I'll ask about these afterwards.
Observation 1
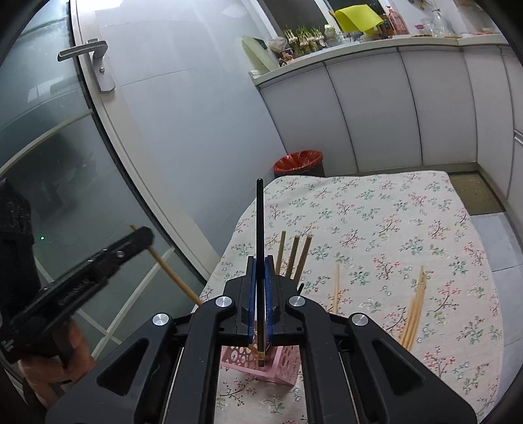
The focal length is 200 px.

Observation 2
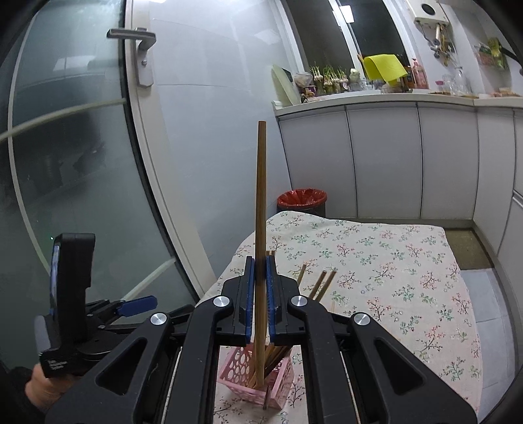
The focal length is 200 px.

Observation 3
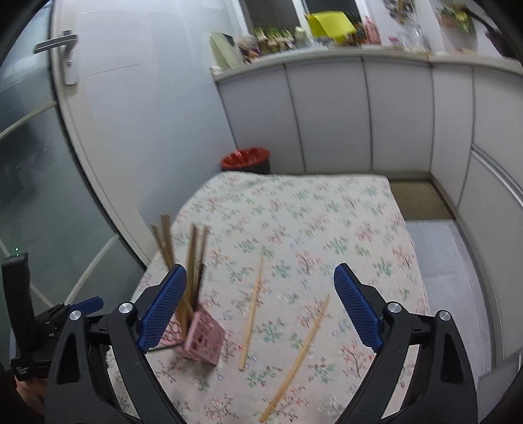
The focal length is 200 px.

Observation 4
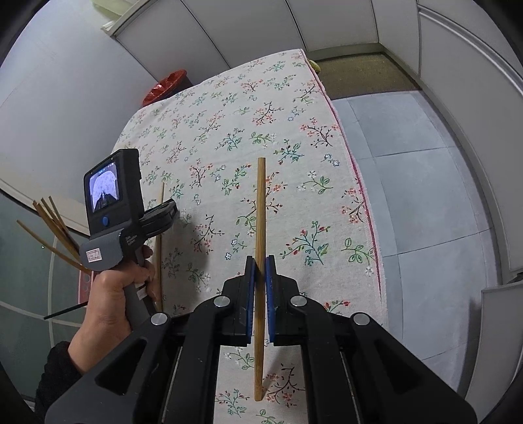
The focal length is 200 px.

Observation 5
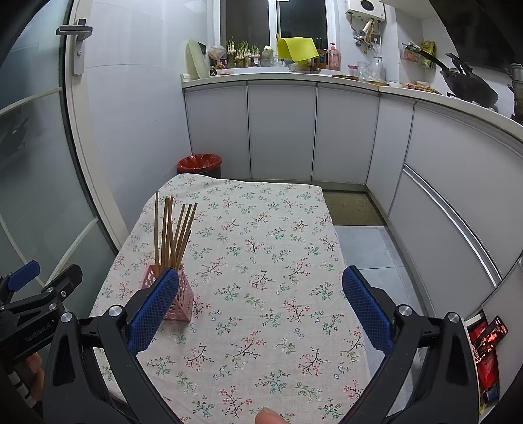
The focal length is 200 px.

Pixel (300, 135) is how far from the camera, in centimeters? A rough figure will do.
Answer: 113
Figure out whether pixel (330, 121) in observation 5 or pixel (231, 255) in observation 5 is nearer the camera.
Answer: pixel (231, 255) in observation 5
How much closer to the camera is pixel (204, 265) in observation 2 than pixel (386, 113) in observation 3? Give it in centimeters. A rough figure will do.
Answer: 31
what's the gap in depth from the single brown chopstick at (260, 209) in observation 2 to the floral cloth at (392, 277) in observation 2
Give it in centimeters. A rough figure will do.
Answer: 23
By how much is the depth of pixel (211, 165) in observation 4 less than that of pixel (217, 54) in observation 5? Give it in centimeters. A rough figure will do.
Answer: 95
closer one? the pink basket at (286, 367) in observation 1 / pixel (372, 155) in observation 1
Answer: pink basket at (286, 367) in observation 1
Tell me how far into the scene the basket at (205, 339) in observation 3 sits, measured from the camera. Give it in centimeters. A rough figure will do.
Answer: 24
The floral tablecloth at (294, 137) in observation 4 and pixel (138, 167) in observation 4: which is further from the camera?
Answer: floral tablecloth at (294, 137) in observation 4
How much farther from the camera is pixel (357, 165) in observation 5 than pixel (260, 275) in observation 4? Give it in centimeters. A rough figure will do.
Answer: 108
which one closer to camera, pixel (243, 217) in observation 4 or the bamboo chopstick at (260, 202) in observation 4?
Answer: bamboo chopstick at (260, 202) in observation 4
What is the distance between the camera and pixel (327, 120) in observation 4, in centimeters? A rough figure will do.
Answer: 25
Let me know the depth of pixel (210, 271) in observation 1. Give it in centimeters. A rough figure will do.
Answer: 50
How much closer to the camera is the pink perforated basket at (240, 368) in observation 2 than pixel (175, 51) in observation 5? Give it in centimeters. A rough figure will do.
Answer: 58
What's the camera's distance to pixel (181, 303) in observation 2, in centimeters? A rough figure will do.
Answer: 43
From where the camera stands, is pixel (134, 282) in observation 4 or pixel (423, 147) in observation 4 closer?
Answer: pixel (134, 282) in observation 4
